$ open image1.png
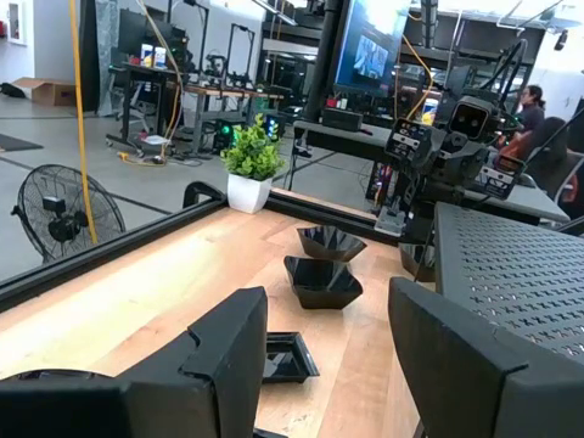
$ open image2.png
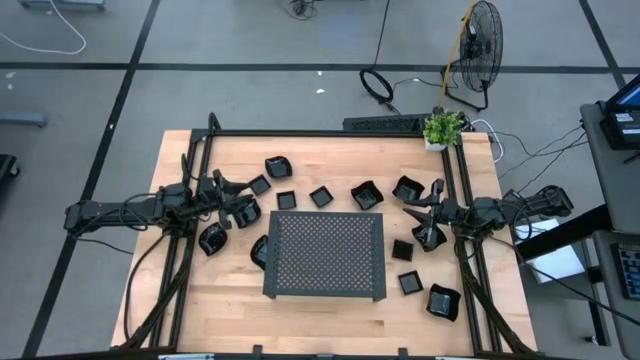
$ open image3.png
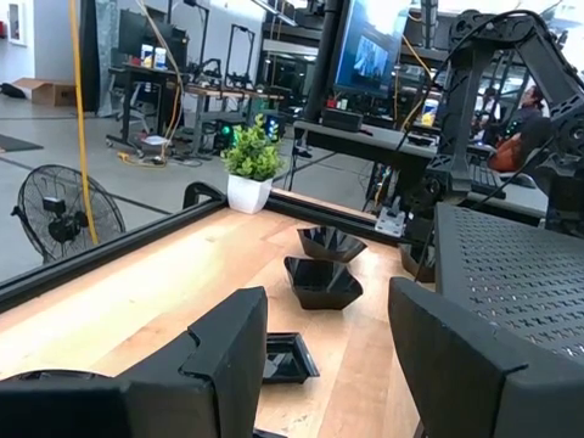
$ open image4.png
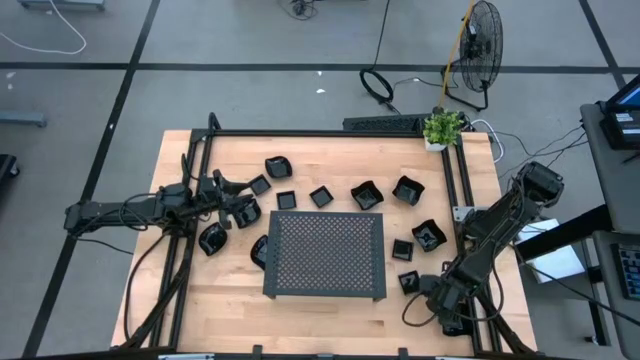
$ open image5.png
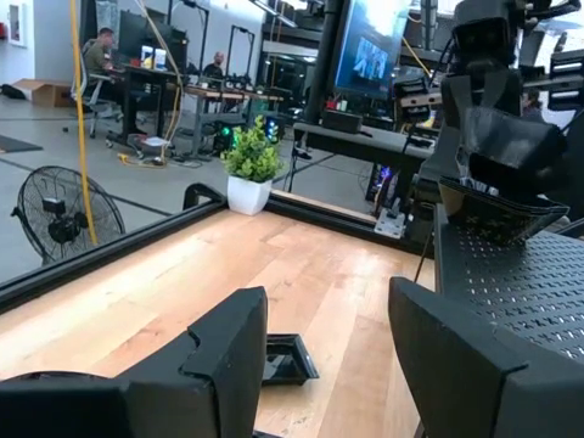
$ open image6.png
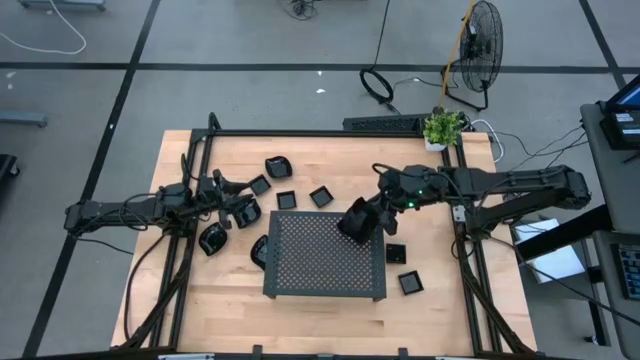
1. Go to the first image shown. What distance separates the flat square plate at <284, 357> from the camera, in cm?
Roughly 37 centimeters from the viewpoint.
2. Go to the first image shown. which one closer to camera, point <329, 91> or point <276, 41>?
Point <329, 91>, I think.
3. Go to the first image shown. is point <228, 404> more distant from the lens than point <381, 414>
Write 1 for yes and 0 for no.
0
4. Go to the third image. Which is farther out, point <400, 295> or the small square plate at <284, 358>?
Probably the small square plate at <284, 358>.
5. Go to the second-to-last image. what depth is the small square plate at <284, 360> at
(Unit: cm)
I'd say 37 centimeters.
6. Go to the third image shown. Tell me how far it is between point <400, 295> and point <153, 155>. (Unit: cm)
Straight line: 475 centimeters.
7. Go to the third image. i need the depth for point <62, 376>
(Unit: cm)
Estimated at 30 centimeters.
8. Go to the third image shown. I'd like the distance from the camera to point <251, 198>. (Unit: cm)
I'd estimate 76 centimeters.
